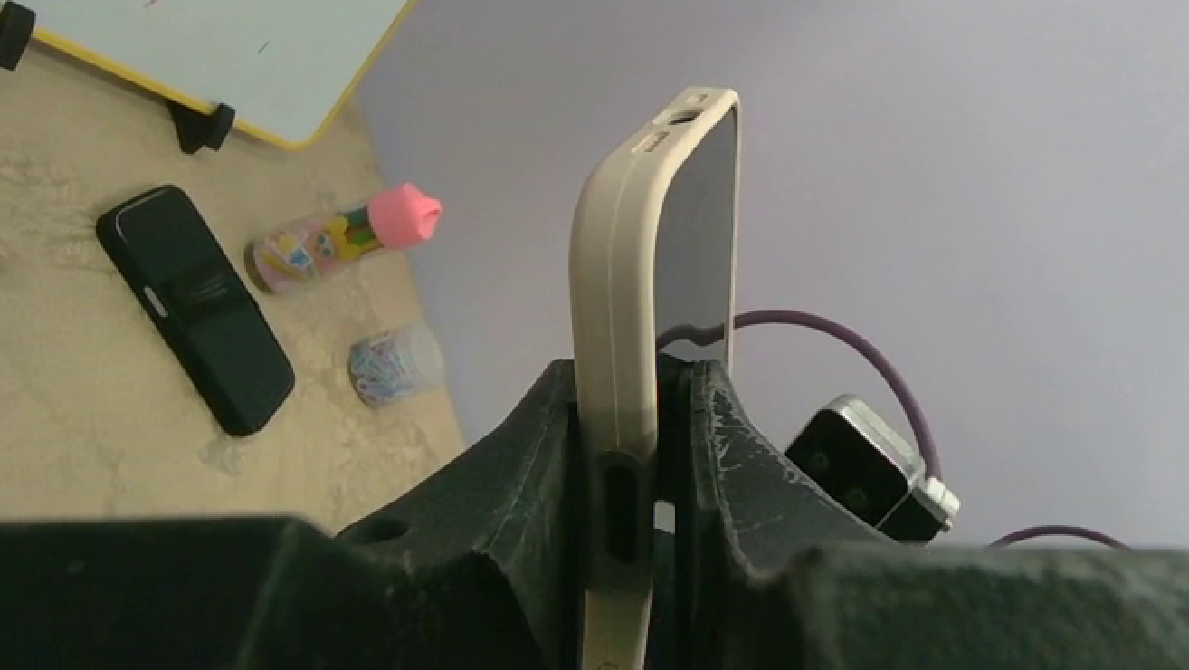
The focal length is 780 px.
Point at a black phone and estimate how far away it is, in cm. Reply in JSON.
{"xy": [165, 252], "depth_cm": 44.0}
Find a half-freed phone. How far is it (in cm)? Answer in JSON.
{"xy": [650, 252], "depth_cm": 10.3}
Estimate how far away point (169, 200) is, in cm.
45.8
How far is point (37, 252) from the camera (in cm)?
36.9
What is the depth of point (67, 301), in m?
0.376
